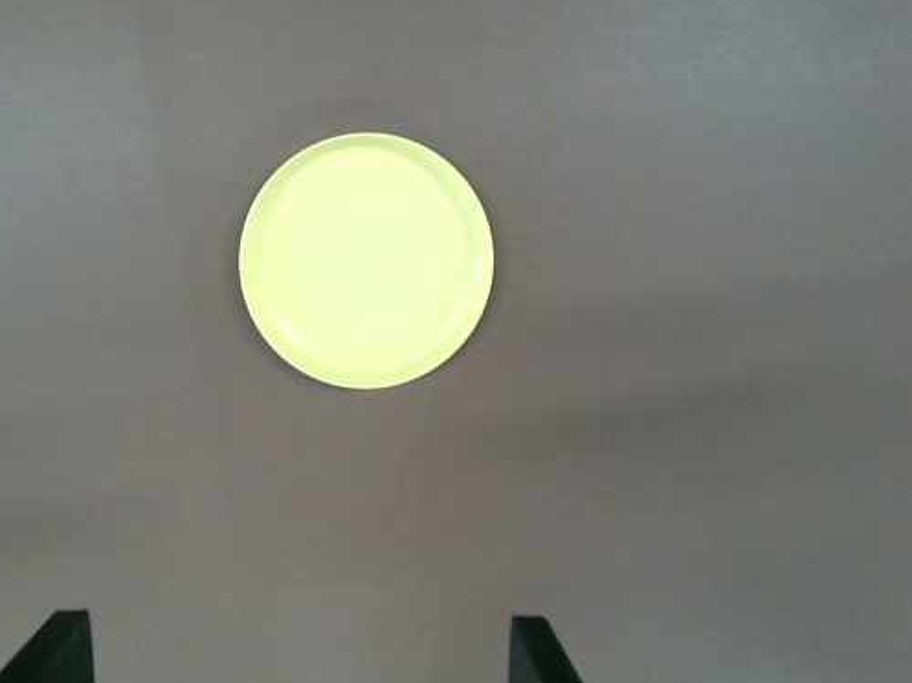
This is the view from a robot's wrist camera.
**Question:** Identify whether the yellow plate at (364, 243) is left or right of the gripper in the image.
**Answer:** right

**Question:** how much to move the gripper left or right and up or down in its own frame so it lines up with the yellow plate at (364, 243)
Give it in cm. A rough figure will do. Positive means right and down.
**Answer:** (2, -11)

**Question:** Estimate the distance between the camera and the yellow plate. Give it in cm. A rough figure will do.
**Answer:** 52

